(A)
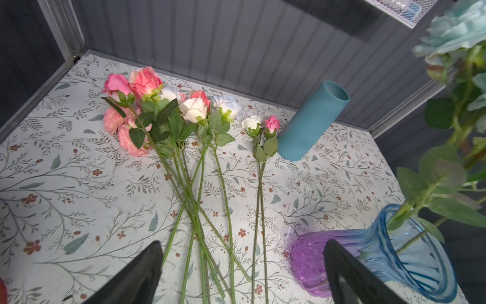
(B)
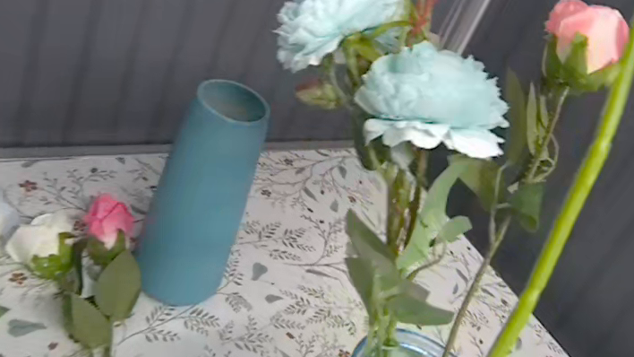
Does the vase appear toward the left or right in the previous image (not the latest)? right
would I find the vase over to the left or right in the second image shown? left
